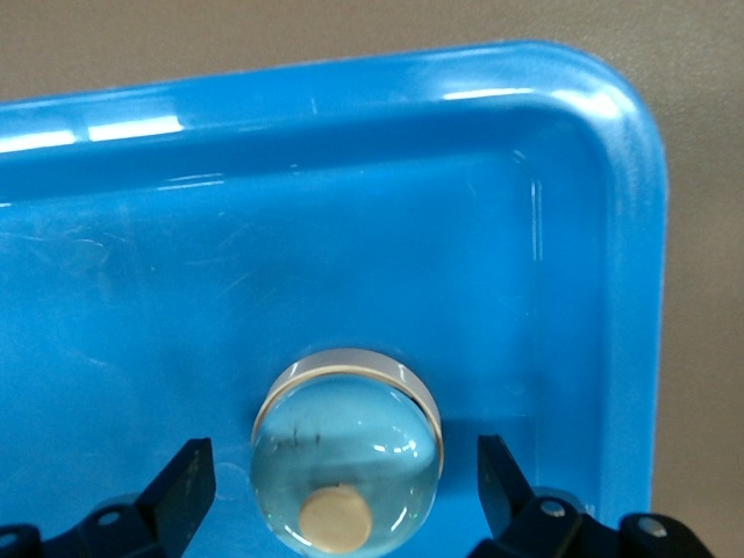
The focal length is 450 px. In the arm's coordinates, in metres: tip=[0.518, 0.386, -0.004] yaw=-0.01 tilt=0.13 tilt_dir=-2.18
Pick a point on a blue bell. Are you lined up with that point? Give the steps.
Blue bell: pixel (347, 448)
Spot straight below the gripper: (345, 444)
Gap right in the picture ≈ 0.006 m
Gap up in the picture ≈ 0.022 m
Picture right, in the arm's axes = (cos(yaw), sin(yaw)) = (cos(-0.01), sin(-0.01)) = (1.000, -0.010)
Picture up, in the arm's axes = (-sin(yaw), cos(yaw)) = (0.010, 1.000)
Move = gap right * picture right + gap up * picture up = 0.006 * (1.000, -0.010) + 0.022 * (0.010, 1.000) = (0.006, 0.022) m
New position = tip + move = (0.518, 0.386) + (0.006, 0.022) = (0.524, 0.408) m
Distance to move = sqrt(0.006^2 + 0.022^2) = 0.023 m
Lined up (within 0.02 m)? 0.023 >= 0.02, so no
